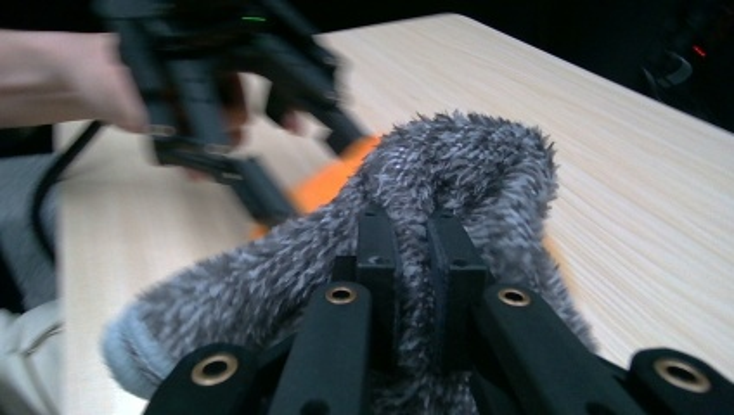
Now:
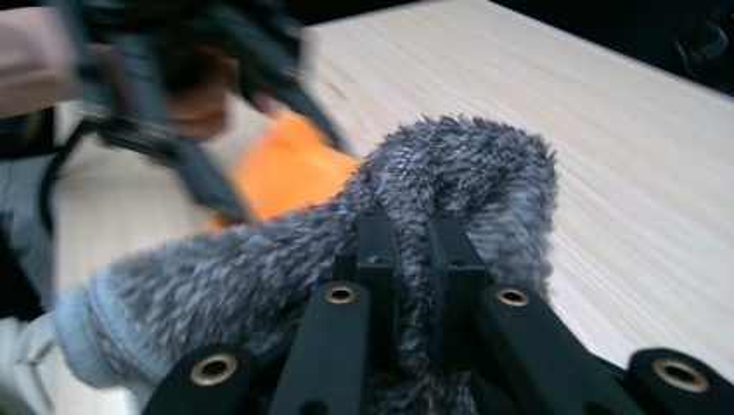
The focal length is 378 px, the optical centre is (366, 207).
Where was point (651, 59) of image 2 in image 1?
[623, 83]
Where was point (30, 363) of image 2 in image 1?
[24, 353]
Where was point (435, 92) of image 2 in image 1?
[426, 101]
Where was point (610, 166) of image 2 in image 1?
[588, 173]
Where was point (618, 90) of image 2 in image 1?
[595, 106]
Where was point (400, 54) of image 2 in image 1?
[393, 66]
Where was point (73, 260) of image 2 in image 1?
[77, 248]
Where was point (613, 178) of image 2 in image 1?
[591, 184]
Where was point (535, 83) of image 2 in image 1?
[519, 97]
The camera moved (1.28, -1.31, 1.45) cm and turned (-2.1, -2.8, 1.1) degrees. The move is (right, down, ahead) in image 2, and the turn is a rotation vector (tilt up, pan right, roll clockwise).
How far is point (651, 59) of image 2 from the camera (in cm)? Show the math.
Match in image 1: (623, 83)
Lens distortion: small
Corrected for the turn = (623, 83) rotated by (2.1, 2.8, -1.1) degrees = (652, 57)
Disparity in y = 57 − 59 = -2 px, too small to triangulate
Estimated depth ≈ 136.1 cm
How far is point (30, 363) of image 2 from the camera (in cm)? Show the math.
Match in image 1: (24, 353)
Lens distortion: small
Corrected for the turn = (24, 353) rotated by (2.1, 2.8, -1.1) degrees = (63, 338)
Disparity in x = 63 − 30 = 33 px
Pixels from centre = 63 − 366 = -303 px
Depth = (focal length × move right − pixels from centre × move ahead) ÷ disparity = (378 × 1.28 − (-303) × 1.45) ÷ 33 = (483.84 − (-439.35)) ÷ 33 = 923.19 ÷ 33 = 28.0 cm
